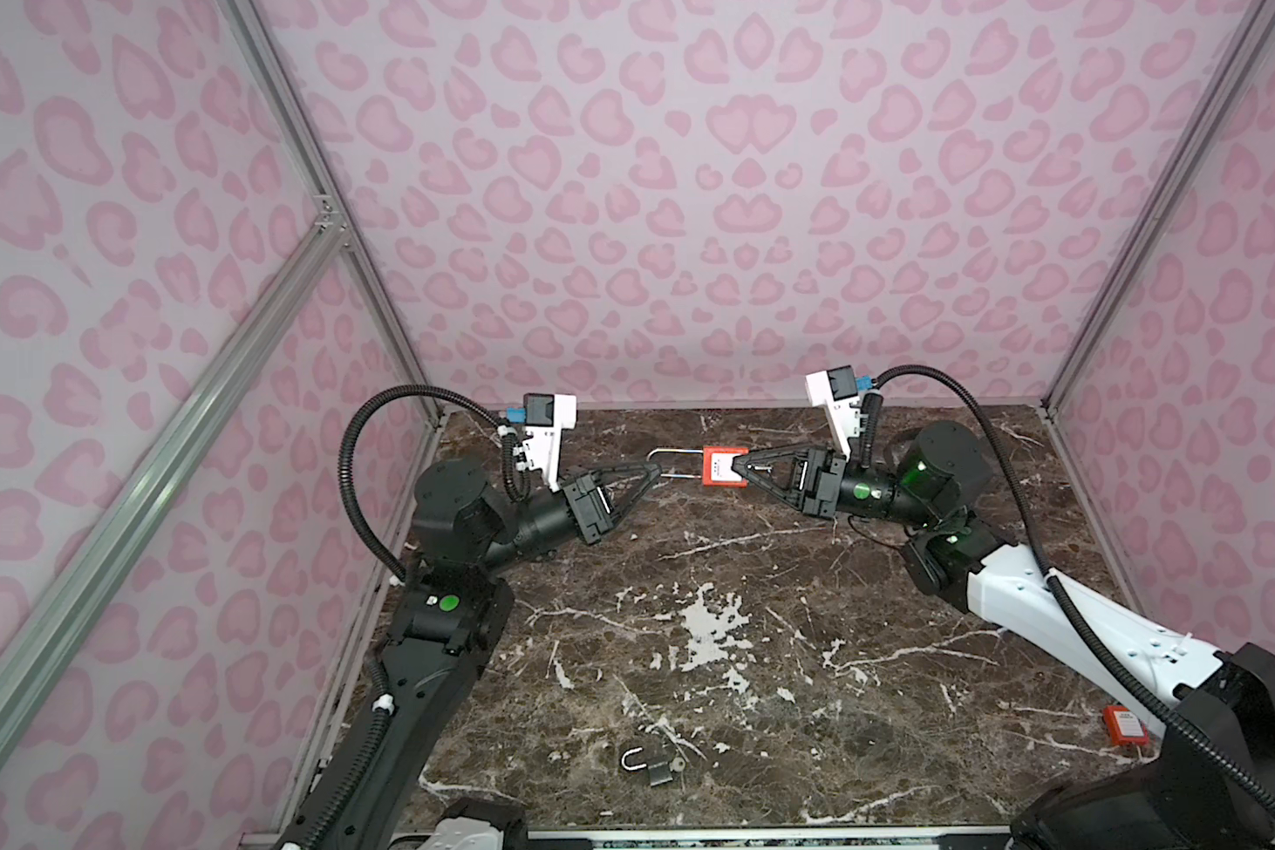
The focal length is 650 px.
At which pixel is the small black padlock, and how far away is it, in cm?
(659, 773), 81.0 cm
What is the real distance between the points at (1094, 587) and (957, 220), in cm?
59.1
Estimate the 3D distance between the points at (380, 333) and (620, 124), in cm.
52.9
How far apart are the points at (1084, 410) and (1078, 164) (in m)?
0.456
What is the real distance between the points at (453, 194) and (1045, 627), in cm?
92.9
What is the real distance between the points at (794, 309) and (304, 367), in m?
0.750
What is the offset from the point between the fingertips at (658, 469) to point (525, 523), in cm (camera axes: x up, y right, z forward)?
-4.8, -11.6, -6.4
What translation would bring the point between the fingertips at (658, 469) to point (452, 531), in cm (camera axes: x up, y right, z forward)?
-4.6, -14.8, -15.2
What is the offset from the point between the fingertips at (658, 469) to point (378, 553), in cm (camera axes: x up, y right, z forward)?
-6.8, -22.3, -11.5
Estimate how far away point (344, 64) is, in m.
0.820
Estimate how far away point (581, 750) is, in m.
0.842
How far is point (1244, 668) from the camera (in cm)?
44.3
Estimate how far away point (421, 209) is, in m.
0.964
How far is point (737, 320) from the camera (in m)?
1.127
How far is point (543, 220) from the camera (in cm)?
98.2
